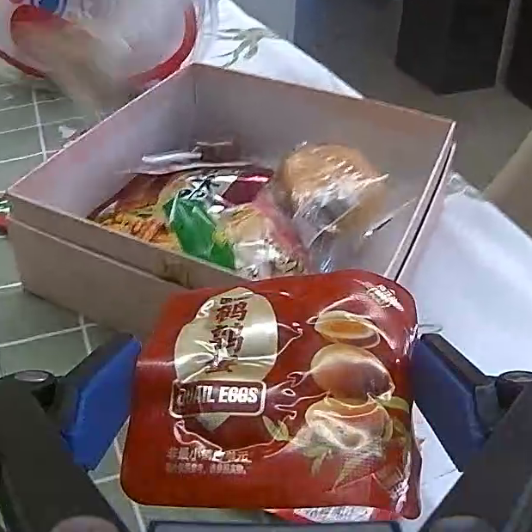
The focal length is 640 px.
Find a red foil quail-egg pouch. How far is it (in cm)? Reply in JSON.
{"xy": [272, 394], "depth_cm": 12.0}
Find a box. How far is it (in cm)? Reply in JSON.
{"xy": [82, 266], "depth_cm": 31.0}
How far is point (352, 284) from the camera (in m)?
0.14
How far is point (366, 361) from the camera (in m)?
0.12
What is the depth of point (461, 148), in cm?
212.3
